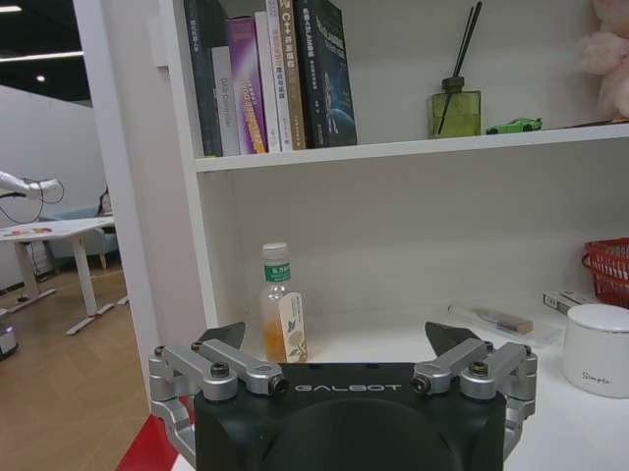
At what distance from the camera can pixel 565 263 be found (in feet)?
2.718

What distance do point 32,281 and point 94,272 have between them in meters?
0.813

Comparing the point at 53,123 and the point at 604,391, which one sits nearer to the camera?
the point at 604,391

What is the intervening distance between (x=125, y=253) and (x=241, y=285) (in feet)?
0.734

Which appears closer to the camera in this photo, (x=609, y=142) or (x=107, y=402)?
(x=609, y=142)

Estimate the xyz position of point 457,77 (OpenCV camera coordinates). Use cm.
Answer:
(26.4, -30.6, 71.8)

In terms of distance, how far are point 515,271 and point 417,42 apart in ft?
1.687

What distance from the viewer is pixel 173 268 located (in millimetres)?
838

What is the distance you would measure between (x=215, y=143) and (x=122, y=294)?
3.118 meters

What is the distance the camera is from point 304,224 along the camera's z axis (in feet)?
2.666

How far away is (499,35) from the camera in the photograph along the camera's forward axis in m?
0.739

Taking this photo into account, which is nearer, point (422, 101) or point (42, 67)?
point (422, 101)

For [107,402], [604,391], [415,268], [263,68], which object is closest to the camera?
[604,391]

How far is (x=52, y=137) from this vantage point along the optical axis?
4669 millimetres

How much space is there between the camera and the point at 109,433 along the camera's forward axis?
170.0 centimetres

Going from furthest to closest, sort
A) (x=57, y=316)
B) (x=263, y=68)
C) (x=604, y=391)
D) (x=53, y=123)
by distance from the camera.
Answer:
(x=53, y=123)
(x=57, y=316)
(x=263, y=68)
(x=604, y=391)

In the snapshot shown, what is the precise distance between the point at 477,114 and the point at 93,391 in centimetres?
225.6

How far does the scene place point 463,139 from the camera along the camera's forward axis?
50.1 centimetres

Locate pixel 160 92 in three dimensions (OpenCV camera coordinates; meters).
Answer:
(-0.307, -0.295, 0.764)

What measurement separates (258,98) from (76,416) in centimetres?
195.5

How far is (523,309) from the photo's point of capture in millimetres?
781

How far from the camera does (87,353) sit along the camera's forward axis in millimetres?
2507

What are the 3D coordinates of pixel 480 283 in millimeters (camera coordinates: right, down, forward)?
(356, 91, 838)
